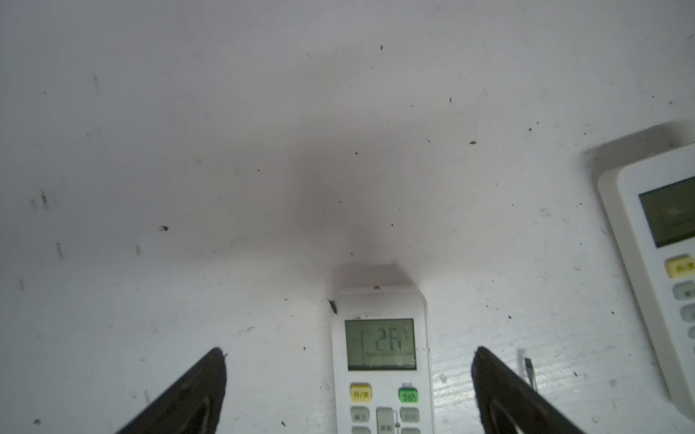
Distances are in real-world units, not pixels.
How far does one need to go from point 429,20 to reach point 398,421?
0.733 ft

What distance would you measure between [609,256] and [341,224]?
0.505 ft

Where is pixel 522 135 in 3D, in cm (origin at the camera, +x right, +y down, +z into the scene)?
(10.4, -4.5, 15.1)

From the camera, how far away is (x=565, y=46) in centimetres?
14.9

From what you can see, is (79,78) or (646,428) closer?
(646,428)

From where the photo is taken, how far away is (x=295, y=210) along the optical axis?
0.167 m

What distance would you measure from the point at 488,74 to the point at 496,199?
7.1 cm

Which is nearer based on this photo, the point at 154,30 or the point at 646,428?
the point at 646,428

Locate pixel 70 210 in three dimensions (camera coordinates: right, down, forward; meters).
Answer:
(-0.203, -0.004, 0.186)

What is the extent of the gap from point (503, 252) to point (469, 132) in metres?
0.070

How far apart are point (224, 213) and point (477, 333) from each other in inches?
6.92

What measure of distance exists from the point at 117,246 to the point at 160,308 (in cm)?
5.3

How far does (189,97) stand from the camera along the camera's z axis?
176mm

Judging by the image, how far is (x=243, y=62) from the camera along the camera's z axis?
0.172 metres

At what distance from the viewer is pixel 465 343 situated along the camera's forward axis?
0.154m

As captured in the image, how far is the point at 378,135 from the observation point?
6.33 inches

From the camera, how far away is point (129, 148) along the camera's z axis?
0.181 meters

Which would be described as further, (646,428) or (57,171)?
(57,171)

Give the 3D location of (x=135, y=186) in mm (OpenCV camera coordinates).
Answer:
(-151, -20, 180)

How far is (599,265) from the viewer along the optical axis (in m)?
0.145

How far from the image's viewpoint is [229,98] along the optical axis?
0.173 m
